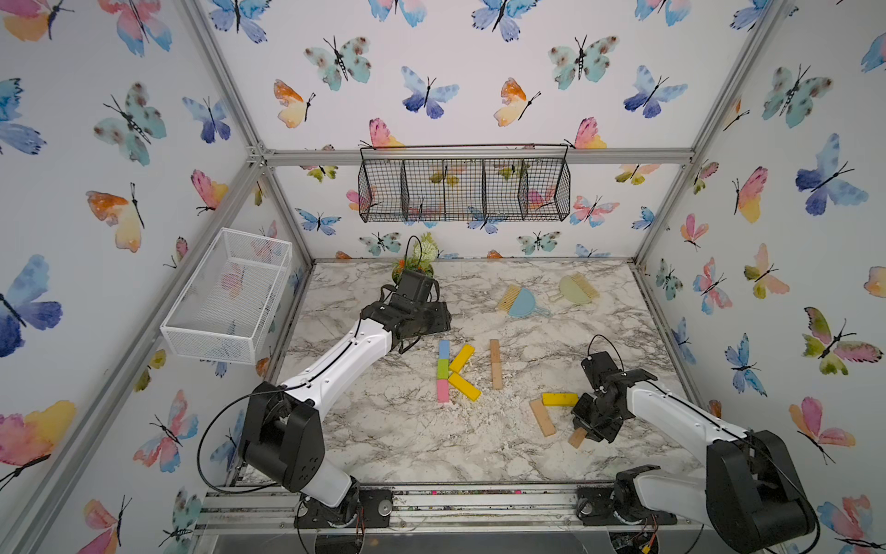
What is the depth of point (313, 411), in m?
0.43
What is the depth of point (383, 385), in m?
0.94
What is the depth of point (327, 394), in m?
0.47
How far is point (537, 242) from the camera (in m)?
1.23
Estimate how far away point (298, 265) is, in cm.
122.7
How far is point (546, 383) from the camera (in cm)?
94.1
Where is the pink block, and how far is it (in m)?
(442, 387), 0.931 m
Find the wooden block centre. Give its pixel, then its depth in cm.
(545, 424), 86.7 cm
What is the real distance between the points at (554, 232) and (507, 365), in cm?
50.6
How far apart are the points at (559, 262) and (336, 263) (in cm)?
79.7
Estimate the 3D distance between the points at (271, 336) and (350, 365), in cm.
69.0
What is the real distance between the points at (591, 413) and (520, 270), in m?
0.57
